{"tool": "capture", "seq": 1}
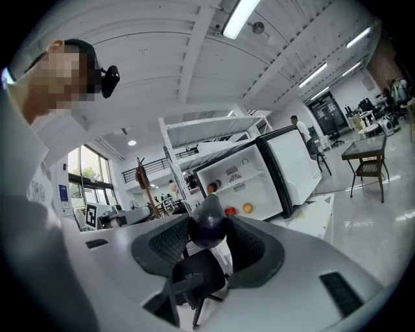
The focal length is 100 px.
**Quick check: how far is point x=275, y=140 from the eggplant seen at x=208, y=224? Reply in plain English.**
The actual distance between point x=275, y=140 and the eggplant seen at x=208, y=224 is close to 21 in.

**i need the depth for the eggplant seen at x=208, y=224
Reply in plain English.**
Relative to the camera, the eggplant seen at x=208, y=224 sits at a depth of 4 in.

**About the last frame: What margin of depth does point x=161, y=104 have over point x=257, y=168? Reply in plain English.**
The camera's distance to point x=161, y=104 is greater than its distance to point x=257, y=168 by 38 in.

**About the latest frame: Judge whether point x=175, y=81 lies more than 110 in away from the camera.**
no

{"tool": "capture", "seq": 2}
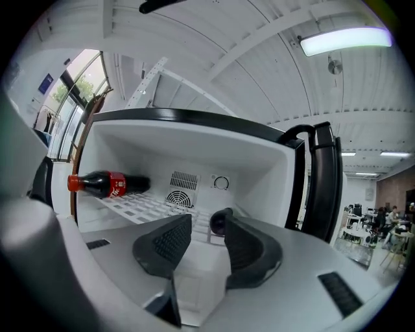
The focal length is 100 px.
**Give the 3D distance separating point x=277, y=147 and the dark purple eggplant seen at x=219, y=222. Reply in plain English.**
The vector from point x=277, y=147 to the dark purple eggplant seen at x=219, y=222 has a length of 6 in.

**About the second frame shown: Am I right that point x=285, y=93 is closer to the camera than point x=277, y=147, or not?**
no

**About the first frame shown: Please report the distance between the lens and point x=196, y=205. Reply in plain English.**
Relative to the camera, point x=196, y=205 sits at a depth of 34 in.

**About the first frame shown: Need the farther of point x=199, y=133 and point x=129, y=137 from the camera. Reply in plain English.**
Of point x=199, y=133 and point x=129, y=137, the camera is farther from point x=129, y=137.

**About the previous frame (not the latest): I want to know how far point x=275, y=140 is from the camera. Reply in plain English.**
The camera sees point x=275, y=140 at a depth of 18 in.

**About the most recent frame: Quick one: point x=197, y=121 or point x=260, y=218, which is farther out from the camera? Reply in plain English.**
Of point x=260, y=218 and point x=197, y=121, the one farther from the camera is point x=260, y=218.

